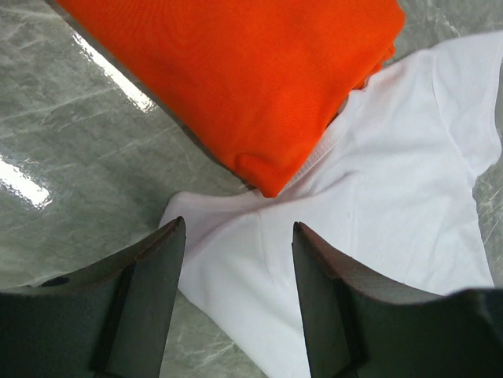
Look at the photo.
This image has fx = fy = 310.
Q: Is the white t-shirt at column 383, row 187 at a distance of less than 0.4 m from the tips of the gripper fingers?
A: yes
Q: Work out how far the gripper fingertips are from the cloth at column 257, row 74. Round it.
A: The cloth at column 257, row 74 sits 0.11 m from the gripper's fingertips.
